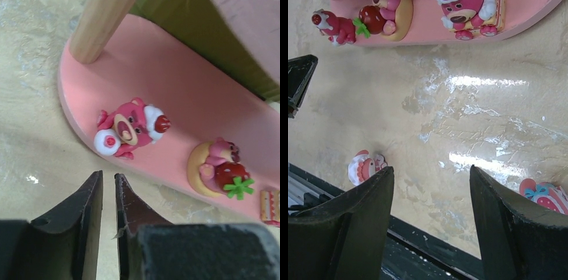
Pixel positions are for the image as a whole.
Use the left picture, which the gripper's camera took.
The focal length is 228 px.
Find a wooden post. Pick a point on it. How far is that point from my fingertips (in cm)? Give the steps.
Where the fingertips would meet: pixel (108, 179), depth: about 14.8 cm
Wooden post: pixel (97, 29), depth: about 17.3 cm
Ahead = object depth - fingertip depth = 17.3 - 14.8 = 2.5 cm
Right of the fingertips: about -1.0 cm
Down from the fingertips: about -11.1 cm
Distance = sqrt(ahead^2 + right^2 + down^2) = sqrt(2.5^2 + (-1.0)^2 + (-11.1)^2) = 11.4 cm
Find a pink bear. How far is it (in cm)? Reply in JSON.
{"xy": [132, 126], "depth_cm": 17.2}
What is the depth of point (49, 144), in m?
0.213
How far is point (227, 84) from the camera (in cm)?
31.3
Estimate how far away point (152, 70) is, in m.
0.255
